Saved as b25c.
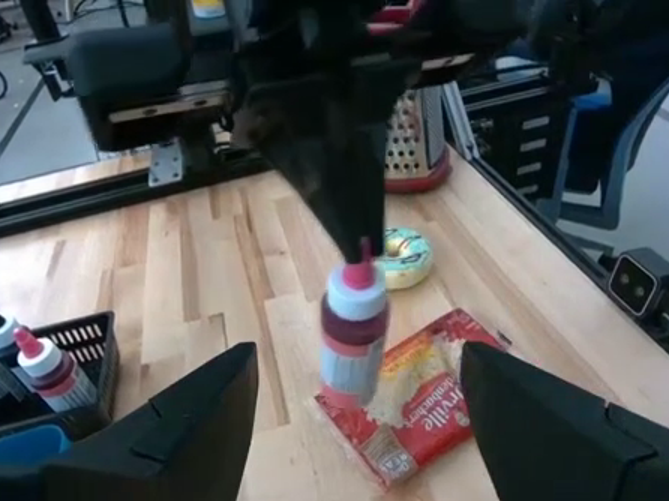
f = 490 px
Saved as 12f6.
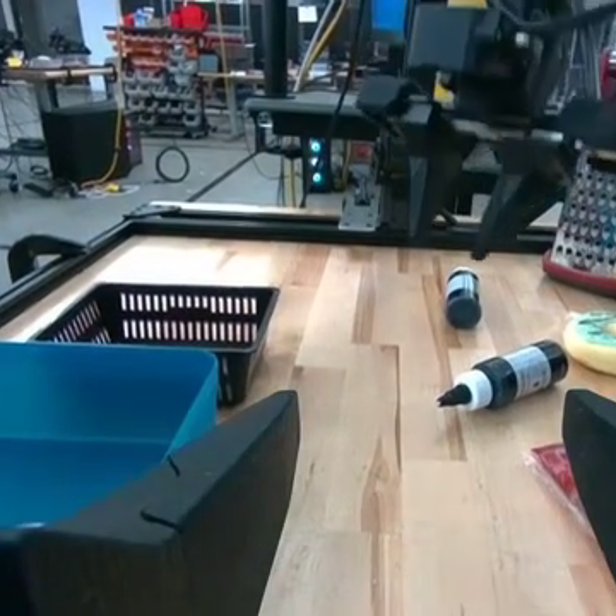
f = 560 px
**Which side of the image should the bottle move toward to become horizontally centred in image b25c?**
right

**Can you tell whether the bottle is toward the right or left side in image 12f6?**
right

